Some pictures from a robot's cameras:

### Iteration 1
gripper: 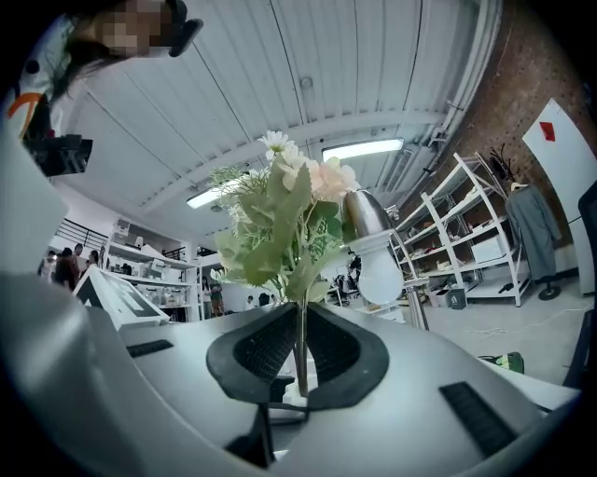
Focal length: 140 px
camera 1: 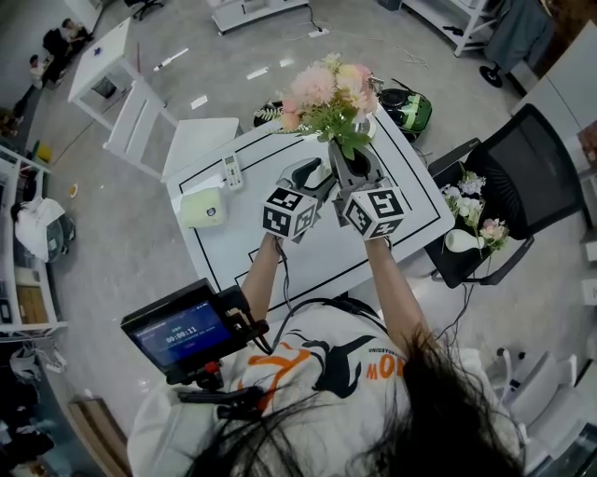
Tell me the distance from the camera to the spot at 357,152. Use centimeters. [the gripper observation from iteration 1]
Around 162 cm.

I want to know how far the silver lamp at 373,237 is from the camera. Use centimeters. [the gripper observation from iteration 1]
Around 13 cm.


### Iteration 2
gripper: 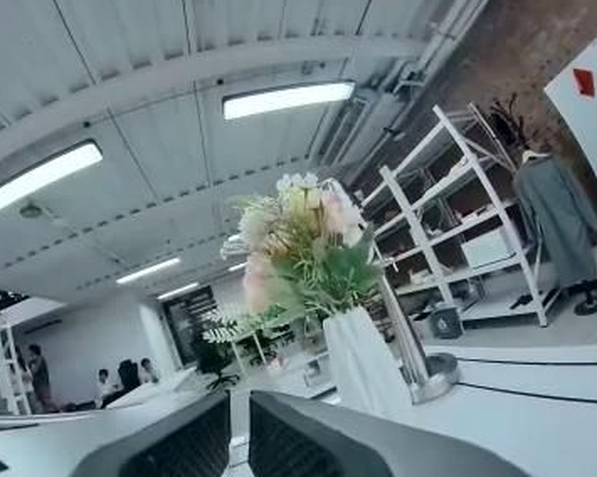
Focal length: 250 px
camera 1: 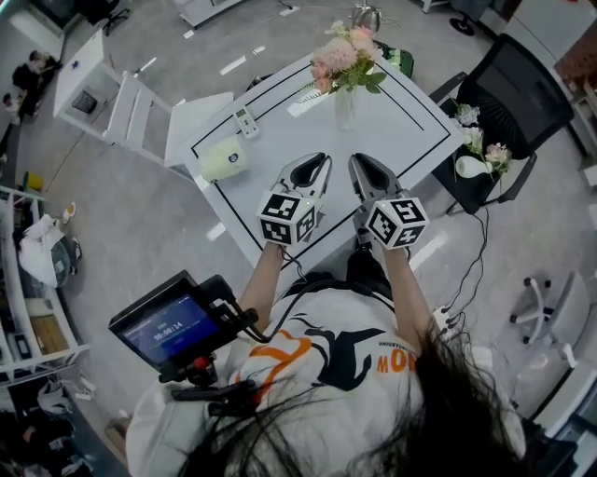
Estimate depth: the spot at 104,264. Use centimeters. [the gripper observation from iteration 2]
Around 355 cm.

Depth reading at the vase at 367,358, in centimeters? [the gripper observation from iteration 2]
Around 24 cm.

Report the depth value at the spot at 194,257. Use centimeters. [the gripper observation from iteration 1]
Around 306 cm.

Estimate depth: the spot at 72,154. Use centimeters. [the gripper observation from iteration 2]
Around 130 cm.

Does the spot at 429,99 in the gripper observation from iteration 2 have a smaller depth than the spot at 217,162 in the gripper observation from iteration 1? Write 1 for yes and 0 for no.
0

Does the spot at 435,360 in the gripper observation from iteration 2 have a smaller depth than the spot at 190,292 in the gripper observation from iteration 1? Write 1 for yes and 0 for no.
1

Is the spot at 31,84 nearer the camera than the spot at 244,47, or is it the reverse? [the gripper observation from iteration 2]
The spot at 31,84.

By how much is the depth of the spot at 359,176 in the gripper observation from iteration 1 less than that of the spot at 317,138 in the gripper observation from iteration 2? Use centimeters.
68 cm.

